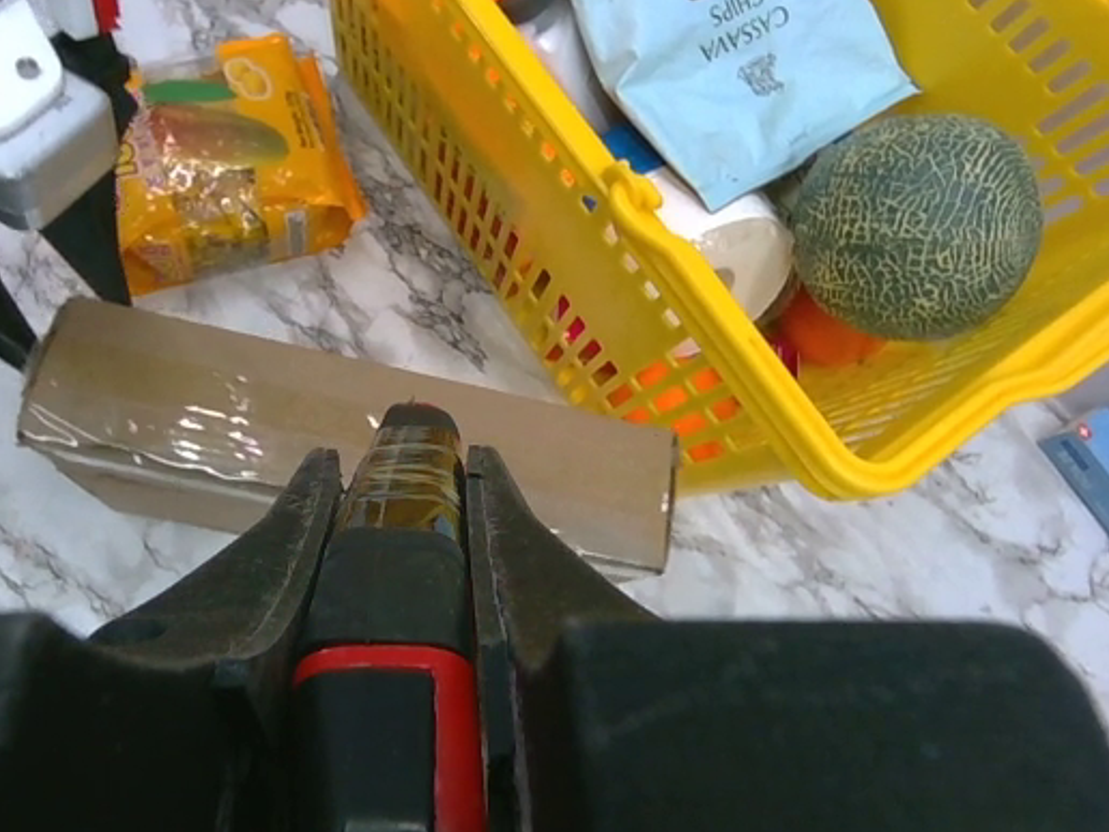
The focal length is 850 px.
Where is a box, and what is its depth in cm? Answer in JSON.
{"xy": [1086, 452], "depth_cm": 57.6}
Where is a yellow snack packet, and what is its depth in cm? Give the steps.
Pixel: (235, 179)
Edges: (203, 62), (250, 263)
Size in pixels = √((250 - 203)² + (263 - 62)²) = 206 px
Actual size ≈ 12.6 cm
Distance from the camera = focal length × actual size / size in pixels = 850 × 12.6 / 206 = 52.0 cm
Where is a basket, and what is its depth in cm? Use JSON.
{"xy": [1004, 7], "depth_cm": 46.3}
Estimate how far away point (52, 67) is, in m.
0.228
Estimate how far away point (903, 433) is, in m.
0.323
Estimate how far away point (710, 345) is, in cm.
33.0
